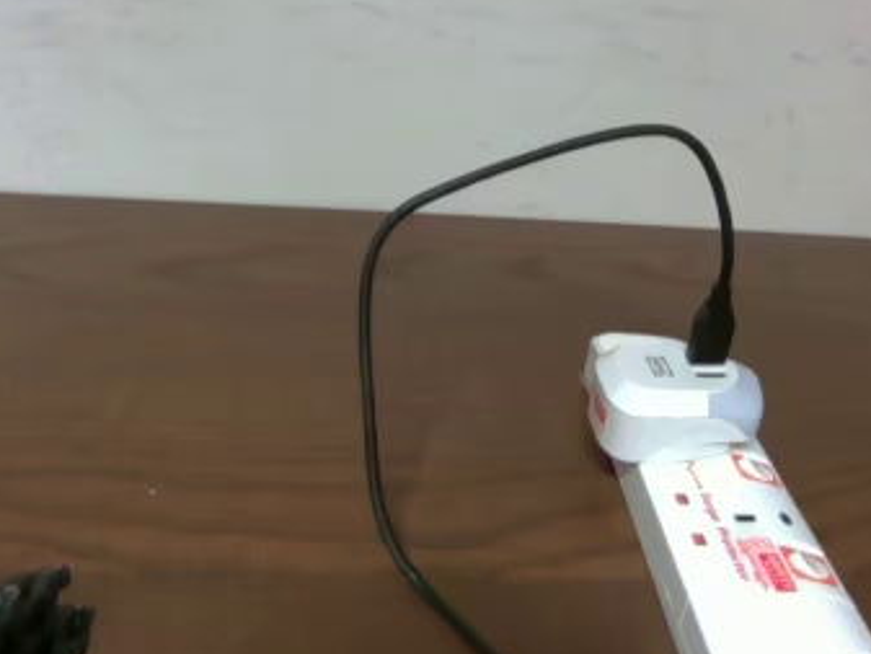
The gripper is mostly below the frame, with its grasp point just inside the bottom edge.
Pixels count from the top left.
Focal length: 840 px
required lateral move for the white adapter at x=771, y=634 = Right.
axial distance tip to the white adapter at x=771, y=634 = 13.7 cm.
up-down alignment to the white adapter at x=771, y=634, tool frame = Down 12.8 cm.
